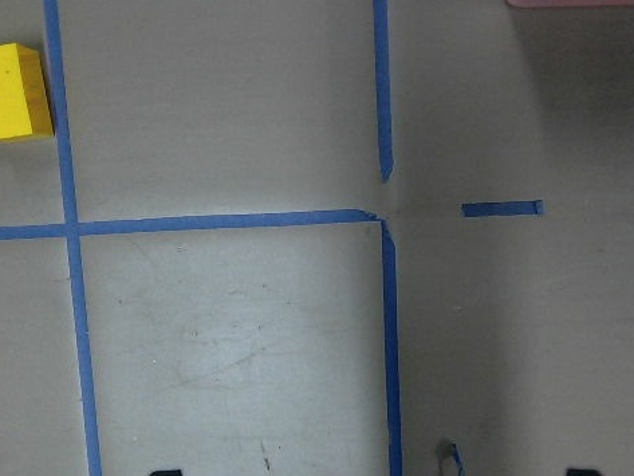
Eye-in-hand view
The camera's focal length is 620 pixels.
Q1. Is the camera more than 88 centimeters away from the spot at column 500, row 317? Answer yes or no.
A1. no

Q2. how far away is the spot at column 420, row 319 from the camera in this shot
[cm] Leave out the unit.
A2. 47.3

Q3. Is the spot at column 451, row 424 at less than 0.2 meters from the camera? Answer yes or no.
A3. no

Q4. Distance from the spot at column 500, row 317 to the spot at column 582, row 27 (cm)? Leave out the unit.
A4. 21.9

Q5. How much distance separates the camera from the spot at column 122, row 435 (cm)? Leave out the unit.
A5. 49.1

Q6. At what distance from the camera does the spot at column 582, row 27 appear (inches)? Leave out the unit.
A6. 17.6

